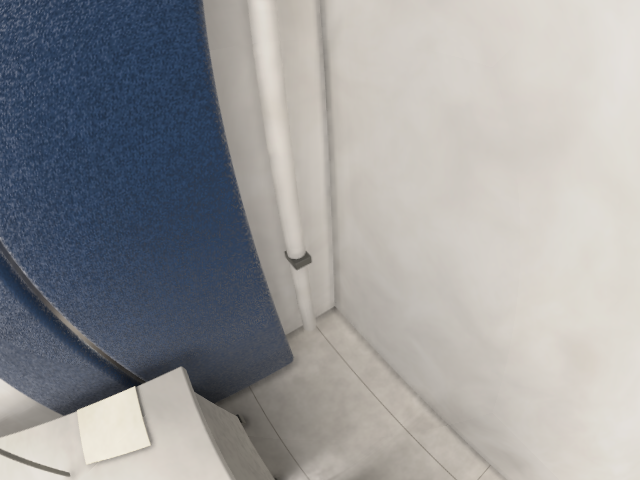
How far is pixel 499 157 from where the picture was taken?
1.514ft

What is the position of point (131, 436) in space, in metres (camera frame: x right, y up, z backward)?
(-0.635, -0.662, -0.506)

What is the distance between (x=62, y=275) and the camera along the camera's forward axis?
45.1 cm

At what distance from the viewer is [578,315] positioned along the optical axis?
37.5 cm

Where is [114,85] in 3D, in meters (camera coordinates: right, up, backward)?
(-0.441, 0.332, -0.349)

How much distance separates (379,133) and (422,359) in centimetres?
102.7

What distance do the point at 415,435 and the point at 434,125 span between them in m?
1.50

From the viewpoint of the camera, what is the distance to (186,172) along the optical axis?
22.40 inches

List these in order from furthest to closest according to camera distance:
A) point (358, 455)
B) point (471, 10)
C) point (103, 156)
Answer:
point (358, 455) → point (103, 156) → point (471, 10)

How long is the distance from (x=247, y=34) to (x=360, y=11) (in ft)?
1.18

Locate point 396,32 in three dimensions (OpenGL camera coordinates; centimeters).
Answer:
(20.6, 55.9, -50.6)

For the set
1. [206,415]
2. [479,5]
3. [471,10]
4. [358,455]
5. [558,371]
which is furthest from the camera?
[358,455]

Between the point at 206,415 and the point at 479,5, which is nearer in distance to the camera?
the point at 479,5

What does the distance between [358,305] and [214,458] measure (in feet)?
3.66

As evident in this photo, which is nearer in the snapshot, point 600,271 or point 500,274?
point 600,271

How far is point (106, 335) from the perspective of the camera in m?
0.62

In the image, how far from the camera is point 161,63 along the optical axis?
0.39 meters

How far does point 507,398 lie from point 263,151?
132.6cm

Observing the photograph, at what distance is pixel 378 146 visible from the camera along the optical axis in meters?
0.79

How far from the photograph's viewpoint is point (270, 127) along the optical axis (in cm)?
69.3

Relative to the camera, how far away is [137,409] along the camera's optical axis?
588mm

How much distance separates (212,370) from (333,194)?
1039mm

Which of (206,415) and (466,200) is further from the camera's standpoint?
(206,415)
